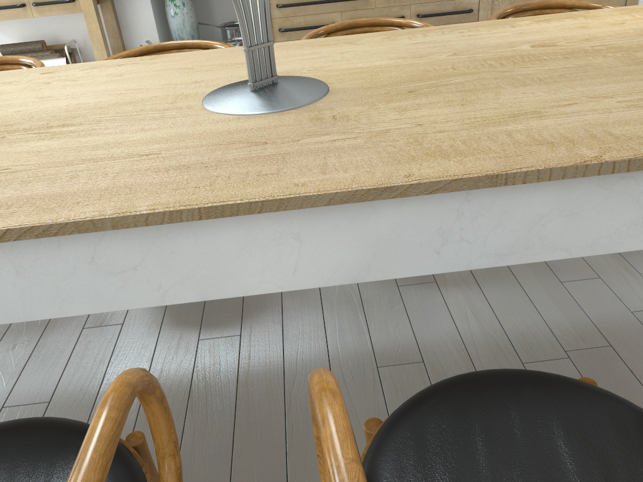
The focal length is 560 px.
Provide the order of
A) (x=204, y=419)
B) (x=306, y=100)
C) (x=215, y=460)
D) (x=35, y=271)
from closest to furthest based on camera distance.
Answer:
1. (x=35, y=271)
2. (x=306, y=100)
3. (x=215, y=460)
4. (x=204, y=419)

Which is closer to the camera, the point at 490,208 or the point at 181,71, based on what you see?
the point at 490,208

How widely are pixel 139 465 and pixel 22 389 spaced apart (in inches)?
39.9

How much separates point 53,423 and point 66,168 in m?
0.39

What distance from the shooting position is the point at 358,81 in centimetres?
119

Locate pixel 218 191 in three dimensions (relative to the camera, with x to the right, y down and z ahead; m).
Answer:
(-0.14, -0.04, 0.77)

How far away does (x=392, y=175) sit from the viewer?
0.77 meters

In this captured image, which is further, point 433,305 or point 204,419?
point 433,305

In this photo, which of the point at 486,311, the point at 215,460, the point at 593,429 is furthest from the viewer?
the point at 486,311

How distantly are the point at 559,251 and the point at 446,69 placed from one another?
52cm

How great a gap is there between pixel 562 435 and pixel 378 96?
2.18 feet

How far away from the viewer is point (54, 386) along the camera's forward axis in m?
1.60

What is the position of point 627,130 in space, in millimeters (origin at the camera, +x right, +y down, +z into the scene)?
(458, -140, 832)

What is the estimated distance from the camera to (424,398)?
2.69 feet

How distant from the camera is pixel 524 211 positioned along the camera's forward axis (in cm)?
83

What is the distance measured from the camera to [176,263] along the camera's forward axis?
829 millimetres

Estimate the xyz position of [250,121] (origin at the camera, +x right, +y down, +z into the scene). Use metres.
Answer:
(-0.13, -0.19, 1.02)

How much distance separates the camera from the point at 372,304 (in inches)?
71.0

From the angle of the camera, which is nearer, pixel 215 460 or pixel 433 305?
pixel 215 460

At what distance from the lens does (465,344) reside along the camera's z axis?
1.60 m

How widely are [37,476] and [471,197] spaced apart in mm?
717

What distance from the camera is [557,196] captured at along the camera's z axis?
824 mm

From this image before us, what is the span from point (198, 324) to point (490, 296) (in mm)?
942
